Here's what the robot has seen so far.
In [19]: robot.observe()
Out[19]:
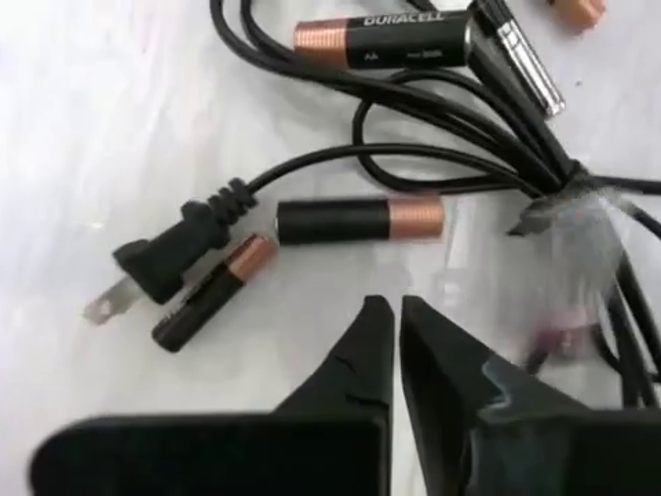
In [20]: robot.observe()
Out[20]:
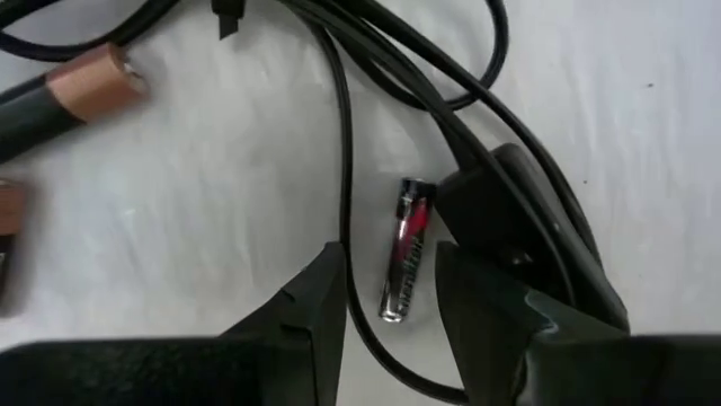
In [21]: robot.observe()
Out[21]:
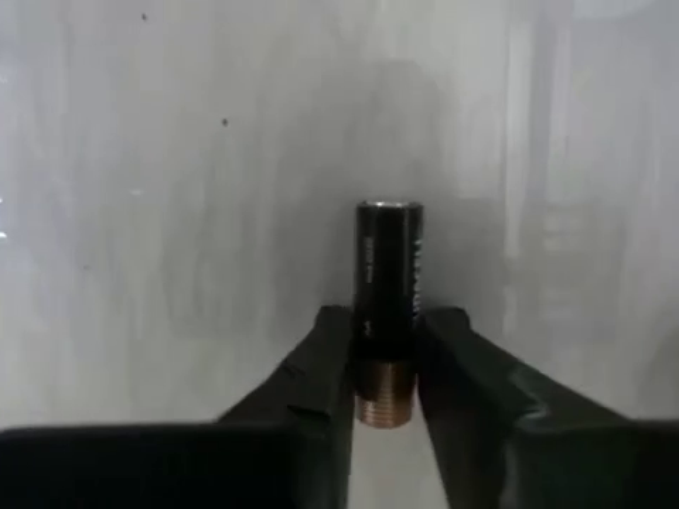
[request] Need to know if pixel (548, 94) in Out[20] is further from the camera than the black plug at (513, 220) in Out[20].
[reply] yes
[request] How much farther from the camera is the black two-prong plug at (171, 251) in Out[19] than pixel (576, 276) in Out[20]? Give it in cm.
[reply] 3.4 centimetres
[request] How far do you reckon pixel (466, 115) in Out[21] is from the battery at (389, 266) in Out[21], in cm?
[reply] about 3.6 centimetres
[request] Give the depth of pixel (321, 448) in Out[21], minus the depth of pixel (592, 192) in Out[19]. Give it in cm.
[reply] -8.1 centimetres
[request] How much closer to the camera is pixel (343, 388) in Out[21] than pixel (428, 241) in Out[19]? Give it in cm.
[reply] 7.2 centimetres
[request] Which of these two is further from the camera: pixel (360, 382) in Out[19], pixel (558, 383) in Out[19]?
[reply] pixel (558, 383) in Out[19]
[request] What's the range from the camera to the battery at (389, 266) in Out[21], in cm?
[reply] about 9.5 centimetres
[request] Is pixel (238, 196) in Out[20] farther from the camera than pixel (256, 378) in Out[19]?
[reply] no
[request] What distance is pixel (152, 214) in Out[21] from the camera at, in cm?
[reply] about 10.7 centimetres
